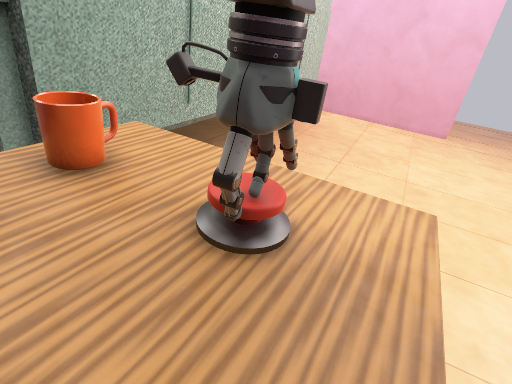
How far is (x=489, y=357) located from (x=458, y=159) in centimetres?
287.2

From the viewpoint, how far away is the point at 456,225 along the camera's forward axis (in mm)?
2119

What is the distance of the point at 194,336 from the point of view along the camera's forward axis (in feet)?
0.760

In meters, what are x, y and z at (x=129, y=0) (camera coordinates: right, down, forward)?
(-0.488, -0.739, 1.190)

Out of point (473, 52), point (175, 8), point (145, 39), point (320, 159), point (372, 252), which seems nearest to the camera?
point (372, 252)

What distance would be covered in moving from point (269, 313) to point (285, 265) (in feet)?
0.213

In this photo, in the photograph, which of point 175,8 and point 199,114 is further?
point 199,114

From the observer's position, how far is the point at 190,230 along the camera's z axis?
0.347 meters

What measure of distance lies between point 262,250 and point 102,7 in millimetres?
1200

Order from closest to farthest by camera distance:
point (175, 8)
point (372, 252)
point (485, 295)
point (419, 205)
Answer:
point (372, 252) → point (175, 8) → point (485, 295) → point (419, 205)

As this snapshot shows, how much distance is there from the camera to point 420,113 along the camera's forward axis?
14.037 feet

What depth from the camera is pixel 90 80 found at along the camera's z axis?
1.153 meters

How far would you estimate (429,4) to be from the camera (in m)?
3.807

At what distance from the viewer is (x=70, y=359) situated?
0.205 metres

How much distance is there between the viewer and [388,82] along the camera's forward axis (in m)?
4.318

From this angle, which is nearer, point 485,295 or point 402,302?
point 402,302

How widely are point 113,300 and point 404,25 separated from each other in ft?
15.822

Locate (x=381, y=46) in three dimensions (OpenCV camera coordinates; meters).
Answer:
(1.708, -1.981, 4.199)

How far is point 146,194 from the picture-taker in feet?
1.321

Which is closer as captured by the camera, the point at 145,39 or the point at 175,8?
the point at 145,39

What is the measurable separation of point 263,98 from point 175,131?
3.016 m

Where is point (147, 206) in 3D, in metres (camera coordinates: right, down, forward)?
(-0.133, 0.018, 0.378)

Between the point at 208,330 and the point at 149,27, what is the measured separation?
1407mm
